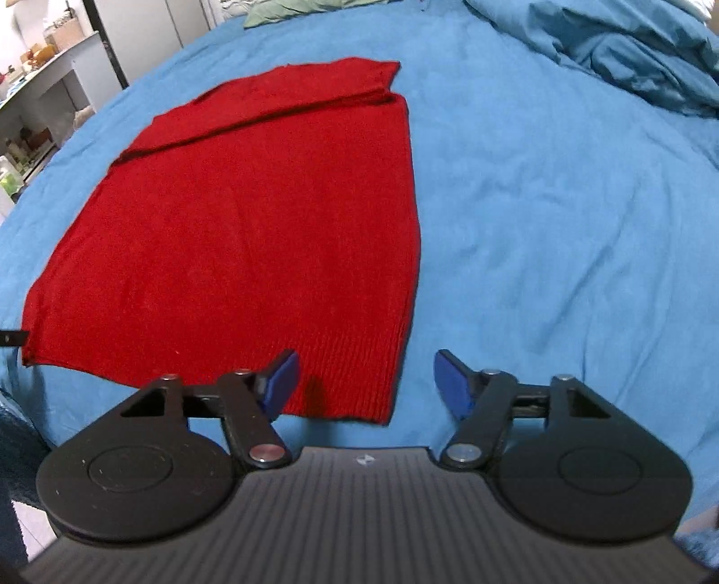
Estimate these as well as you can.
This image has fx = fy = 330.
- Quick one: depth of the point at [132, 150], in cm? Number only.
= 41.5
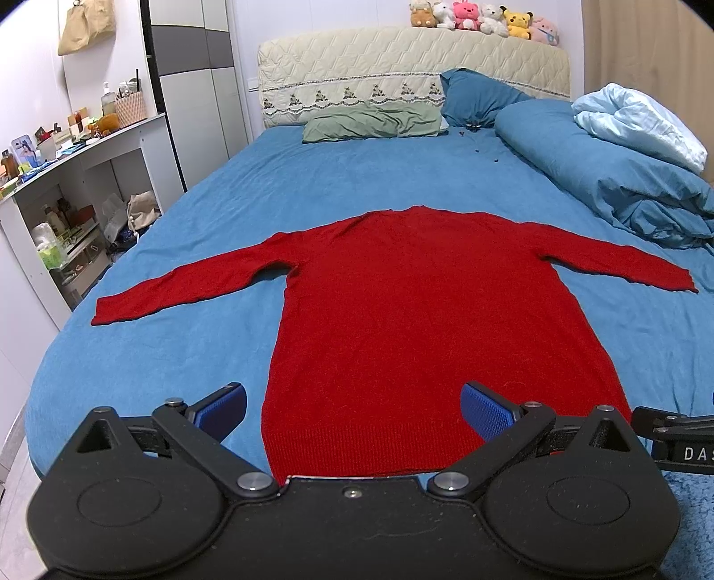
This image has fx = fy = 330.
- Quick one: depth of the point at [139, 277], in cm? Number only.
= 56.0
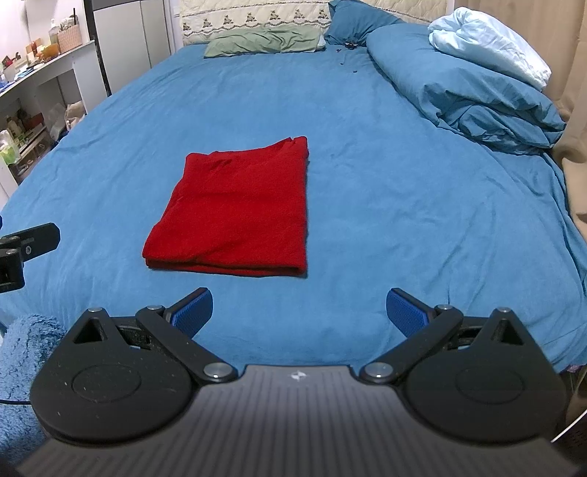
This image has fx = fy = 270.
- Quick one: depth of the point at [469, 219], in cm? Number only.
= 41.7
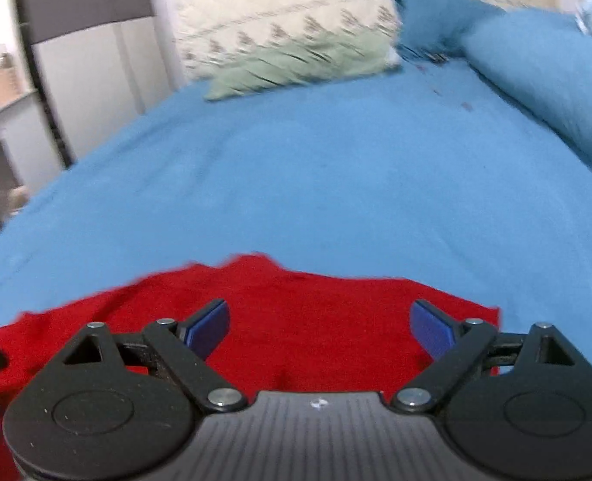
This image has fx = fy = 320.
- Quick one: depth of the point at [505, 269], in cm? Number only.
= 23.6
